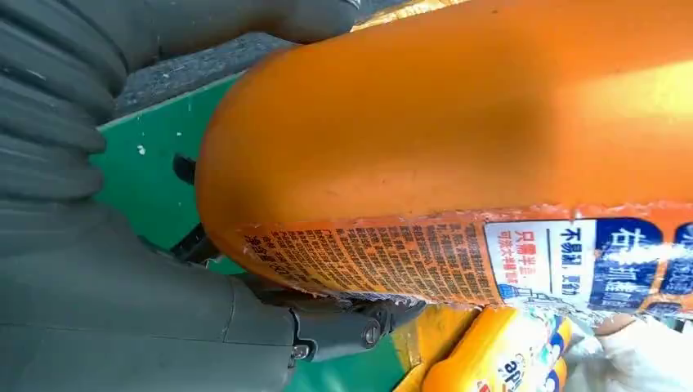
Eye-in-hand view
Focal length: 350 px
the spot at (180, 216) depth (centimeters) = 18.9
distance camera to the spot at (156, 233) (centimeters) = 18.3
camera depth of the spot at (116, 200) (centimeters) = 16.9
